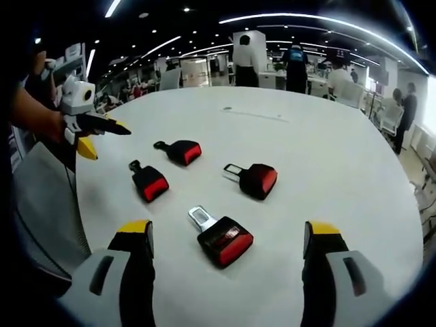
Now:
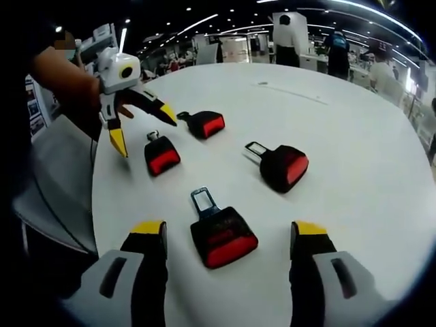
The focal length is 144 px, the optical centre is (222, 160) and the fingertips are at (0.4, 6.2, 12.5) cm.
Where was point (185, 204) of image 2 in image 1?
[185, 222]
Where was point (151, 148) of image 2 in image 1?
[140, 177]
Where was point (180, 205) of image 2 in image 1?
[180, 224]
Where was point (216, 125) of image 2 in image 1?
[194, 152]
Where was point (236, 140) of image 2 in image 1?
[213, 164]
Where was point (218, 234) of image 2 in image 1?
[221, 237]
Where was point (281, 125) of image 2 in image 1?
[249, 146]
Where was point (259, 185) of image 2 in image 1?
[241, 198]
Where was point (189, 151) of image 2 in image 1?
[174, 177]
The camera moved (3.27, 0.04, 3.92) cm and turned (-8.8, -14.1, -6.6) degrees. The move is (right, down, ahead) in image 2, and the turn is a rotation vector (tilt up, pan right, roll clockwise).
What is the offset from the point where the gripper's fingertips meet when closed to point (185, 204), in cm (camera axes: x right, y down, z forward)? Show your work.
In image 1: (185, 222)
Lens distortion: too large to triangulate
Estimated depth ≈ 17.4 cm
Right of the camera ≈ -4.7 cm
Down from the camera ≈ 5.6 cm
From the fingertips = (right, down, depth) - fingertips = (-4.7, 5.6, 17.4) - (0.4, 6.2, 12.5) = (-5.1, -0.6, 4.9) cm
Between the fingers? no
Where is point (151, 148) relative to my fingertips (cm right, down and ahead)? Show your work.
In image 1: (140, 177)
Lens distortion: too large to triangulate
Estimated depth ≈ 23.0 cm
Right of the camera ≈ -12.4 cm
Down from the camera ≈ -2.1 cm
From the fingertips = (right, down, depth) - fingertips = (-12.4, -2.1, 23.0) - (0.4, 6.2, 12.5) = (-12.8, -8.3, 10.5) cm
Between the fingers? no
